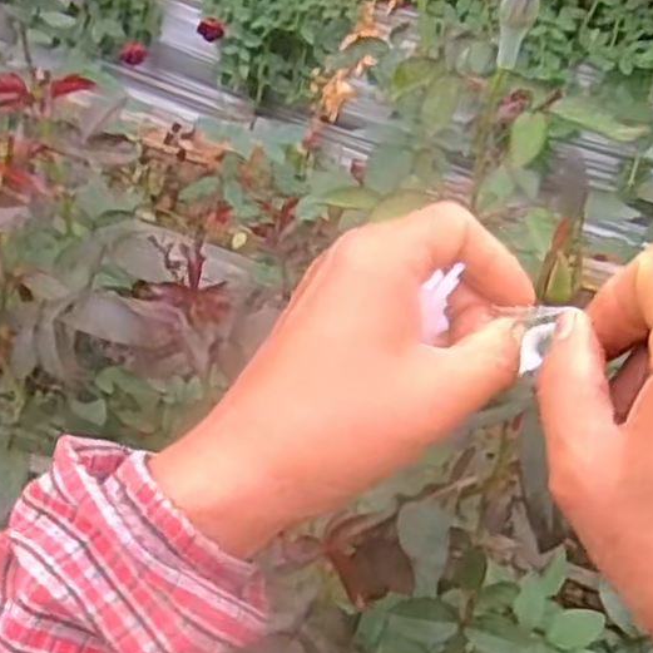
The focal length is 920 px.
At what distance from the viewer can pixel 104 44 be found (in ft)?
6.886

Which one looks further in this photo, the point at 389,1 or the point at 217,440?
the point at 389,1

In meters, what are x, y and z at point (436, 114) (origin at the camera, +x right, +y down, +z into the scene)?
(0.237, -0.454, 1.979)

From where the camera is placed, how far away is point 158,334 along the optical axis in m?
0.573

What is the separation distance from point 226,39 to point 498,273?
180.2 centimetres

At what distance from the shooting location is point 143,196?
2.094m

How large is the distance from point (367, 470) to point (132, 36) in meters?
1.970

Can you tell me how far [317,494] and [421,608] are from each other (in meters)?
0.283

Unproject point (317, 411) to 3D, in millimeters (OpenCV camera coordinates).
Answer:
(-3, 28, 307)

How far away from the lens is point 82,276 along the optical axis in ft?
2.199

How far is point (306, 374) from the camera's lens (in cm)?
30.9

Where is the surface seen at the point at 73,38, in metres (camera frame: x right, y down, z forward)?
(-0.568, -0.646, 2.080)

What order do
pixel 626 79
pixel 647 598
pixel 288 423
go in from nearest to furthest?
pixel 647 598 → pixel 288 423 → pixel 626 79

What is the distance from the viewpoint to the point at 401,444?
1.046ft

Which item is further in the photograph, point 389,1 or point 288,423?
point 389,1

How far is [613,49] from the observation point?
5.861ft

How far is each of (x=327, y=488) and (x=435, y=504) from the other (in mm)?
204

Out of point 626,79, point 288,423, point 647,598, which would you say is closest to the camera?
point 647,598

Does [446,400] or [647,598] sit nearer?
[647,598]

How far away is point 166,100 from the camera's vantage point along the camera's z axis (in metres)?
2.149

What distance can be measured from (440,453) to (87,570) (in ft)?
0.871

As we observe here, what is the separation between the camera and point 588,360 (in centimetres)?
30.6

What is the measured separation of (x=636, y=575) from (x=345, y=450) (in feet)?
0.325
